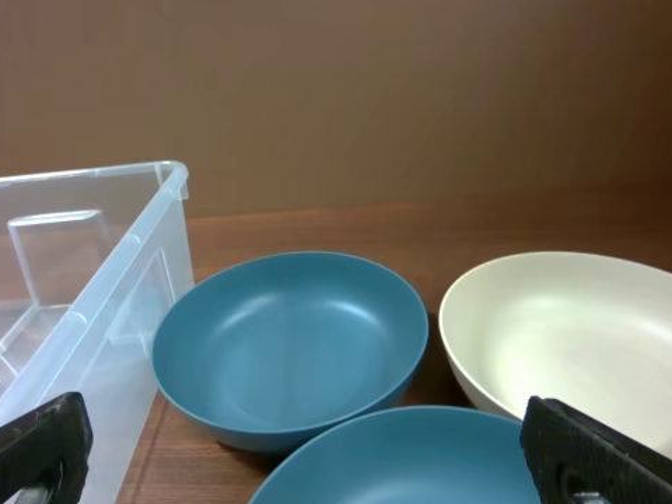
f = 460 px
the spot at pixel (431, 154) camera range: 59.3cm.
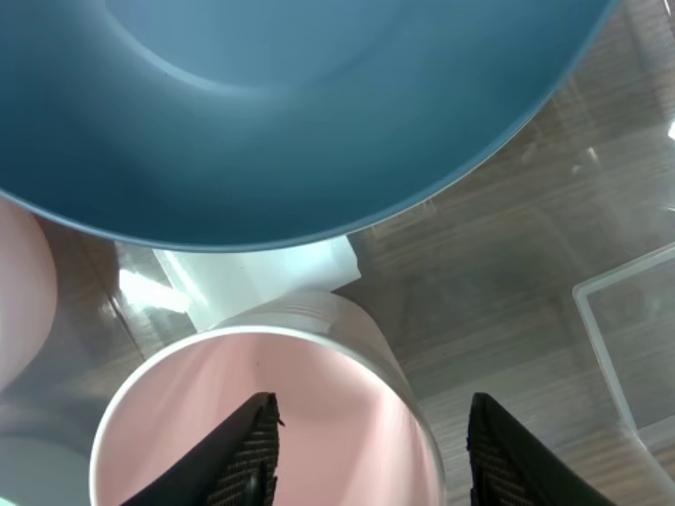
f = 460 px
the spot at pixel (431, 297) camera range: 18.2cm.
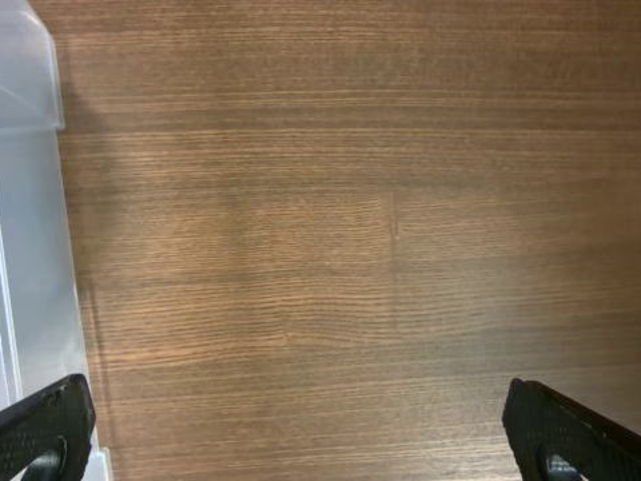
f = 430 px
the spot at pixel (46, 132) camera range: 25.1cm.
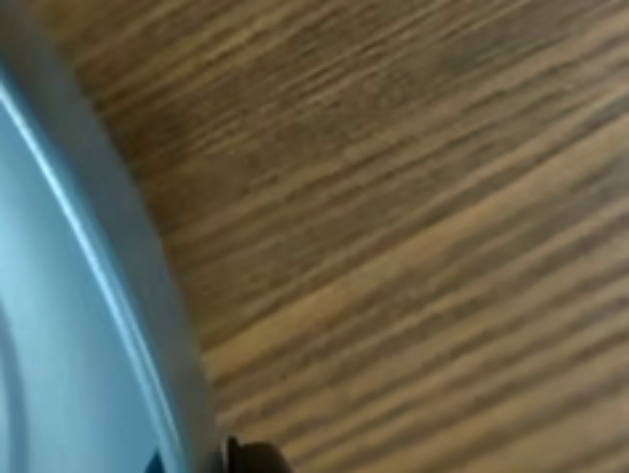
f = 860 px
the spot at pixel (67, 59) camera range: 11.9cm.
